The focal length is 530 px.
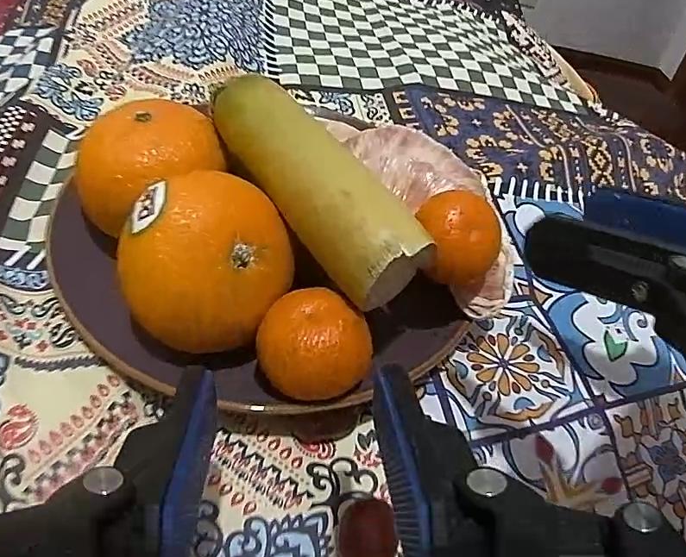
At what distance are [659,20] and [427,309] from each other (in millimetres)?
2253

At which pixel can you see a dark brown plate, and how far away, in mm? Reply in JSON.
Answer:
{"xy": [91, 295], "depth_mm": 185}

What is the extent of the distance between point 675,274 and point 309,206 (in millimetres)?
112

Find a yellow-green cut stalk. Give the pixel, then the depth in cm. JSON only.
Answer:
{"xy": [314, 186], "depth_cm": 17.1}

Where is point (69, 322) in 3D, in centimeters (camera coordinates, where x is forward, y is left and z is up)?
(18.2, 10.3, -1.8)

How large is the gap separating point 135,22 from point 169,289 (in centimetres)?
31.1

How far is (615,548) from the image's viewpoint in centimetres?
6.5

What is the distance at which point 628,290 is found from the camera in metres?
0.119

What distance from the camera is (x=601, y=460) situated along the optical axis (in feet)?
0.616

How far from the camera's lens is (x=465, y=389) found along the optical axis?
20.5cm

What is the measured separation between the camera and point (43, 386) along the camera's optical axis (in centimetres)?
16.7

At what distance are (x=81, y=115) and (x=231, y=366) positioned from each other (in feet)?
0.661

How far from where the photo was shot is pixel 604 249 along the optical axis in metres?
0.127

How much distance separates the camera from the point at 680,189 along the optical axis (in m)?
0.369

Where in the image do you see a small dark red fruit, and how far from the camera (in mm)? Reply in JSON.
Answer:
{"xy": [368, 535], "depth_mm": 160}

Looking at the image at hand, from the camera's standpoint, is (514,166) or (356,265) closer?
(356,265)

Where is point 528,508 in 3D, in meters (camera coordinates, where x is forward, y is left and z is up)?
(0.074, -0.029, -0.036)

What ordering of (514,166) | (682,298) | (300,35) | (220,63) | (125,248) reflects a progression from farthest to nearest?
(300,35)
(220,63)
(514,166)
(125,248)
(682,298)

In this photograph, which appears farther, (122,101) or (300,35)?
(300,35)

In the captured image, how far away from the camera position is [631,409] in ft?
0.681
